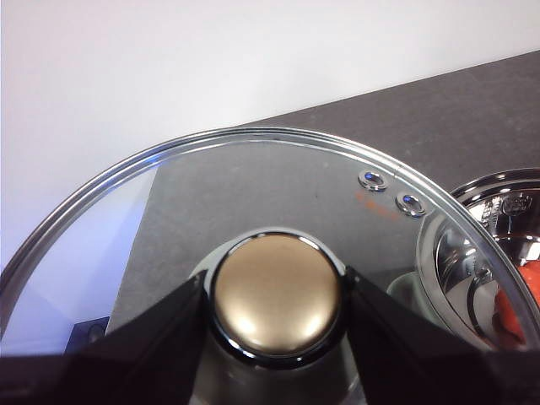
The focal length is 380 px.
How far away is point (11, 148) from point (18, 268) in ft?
2.741

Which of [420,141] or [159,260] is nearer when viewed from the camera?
[159,260]

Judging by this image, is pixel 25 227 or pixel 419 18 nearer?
pixel 419 18

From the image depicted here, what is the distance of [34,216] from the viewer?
3.266 ft

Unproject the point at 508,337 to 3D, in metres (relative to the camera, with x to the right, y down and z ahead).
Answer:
(0.210, 0.122, 0.349)

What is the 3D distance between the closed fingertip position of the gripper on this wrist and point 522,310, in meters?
0.119

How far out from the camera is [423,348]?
0.080 meters

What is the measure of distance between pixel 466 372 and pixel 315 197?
531mm

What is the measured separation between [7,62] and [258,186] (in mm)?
544

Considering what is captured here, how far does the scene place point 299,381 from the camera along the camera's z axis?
0.382ft

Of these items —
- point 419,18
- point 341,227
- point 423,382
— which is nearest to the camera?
point 423,382

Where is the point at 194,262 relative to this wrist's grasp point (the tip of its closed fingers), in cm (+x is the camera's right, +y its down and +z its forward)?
(-13.3, 6.7, 49.6)

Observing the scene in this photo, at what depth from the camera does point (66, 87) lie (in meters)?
0.786

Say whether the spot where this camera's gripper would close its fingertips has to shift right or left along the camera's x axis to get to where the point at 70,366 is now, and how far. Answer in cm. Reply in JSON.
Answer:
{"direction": "left", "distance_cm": 3.1}

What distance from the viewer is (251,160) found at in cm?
67.2

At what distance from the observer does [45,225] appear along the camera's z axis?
19.5 cm

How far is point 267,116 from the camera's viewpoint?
34.78 inches

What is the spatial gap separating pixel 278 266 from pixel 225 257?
0.053 ft

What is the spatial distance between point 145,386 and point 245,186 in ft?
1.906

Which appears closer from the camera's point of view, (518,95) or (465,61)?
(518,95)

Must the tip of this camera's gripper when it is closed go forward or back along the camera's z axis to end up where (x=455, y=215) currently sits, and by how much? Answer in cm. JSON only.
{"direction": "forward", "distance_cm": 7.6}

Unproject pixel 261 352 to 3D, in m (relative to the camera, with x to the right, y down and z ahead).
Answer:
(-0.004, 0.038, 0.099)

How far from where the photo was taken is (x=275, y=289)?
0.108 metres

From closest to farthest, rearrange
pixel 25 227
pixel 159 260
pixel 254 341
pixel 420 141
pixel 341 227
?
1. pixel 254 341
2. pixel 341 227
3. pixel 159 260
4. pixel 420 141
5. pixel 25 227

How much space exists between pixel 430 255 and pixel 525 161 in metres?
0.337

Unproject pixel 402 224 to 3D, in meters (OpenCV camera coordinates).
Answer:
(0.150, 0.025, 0.459)

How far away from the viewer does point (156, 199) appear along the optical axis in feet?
2.563
